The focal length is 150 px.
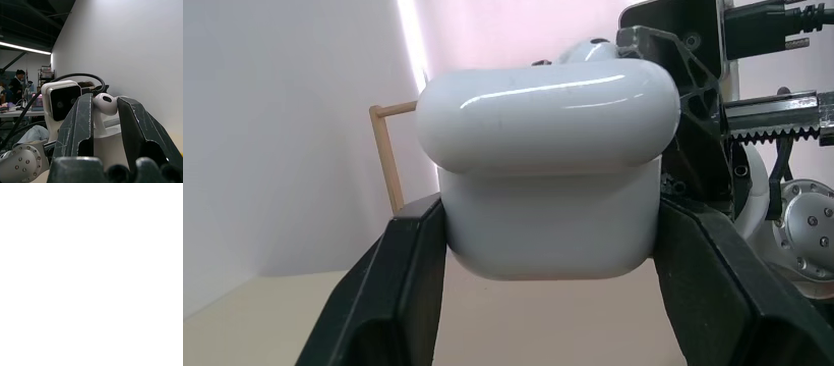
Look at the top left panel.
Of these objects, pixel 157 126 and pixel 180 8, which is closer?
pixel 157 126

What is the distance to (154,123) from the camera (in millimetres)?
67

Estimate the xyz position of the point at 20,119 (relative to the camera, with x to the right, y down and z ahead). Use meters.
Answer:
(-0.111, 0.044, 0.236)

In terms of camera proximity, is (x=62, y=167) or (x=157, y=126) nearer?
(x=62, y=167)

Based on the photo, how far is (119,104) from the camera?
0.096 m

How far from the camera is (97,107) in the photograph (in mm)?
102

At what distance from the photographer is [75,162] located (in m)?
0.046

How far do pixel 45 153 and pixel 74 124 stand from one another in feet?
0.629

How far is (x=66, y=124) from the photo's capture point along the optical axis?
6.6 cm

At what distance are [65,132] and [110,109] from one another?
1.72 inches

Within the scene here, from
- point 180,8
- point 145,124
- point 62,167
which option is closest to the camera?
point 62,167

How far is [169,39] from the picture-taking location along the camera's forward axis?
897 mm

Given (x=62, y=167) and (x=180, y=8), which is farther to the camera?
(x=180, y=8)

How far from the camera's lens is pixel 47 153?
0.228 m

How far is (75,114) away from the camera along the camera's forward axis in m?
0.071

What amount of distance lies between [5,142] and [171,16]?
3.394ft

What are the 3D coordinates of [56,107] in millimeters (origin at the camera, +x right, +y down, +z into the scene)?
(-43, 19, 187)

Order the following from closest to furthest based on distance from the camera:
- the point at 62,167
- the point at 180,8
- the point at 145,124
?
the point at 62,167
the point at 145,124
the point at 180,8

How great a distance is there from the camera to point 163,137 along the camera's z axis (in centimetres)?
6.2

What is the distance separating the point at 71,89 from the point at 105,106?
10.4 cm

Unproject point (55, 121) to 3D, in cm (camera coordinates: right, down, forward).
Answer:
(-4.5, 3.6, 18.7)

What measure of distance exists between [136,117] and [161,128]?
0.011m

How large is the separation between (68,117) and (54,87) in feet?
0.403
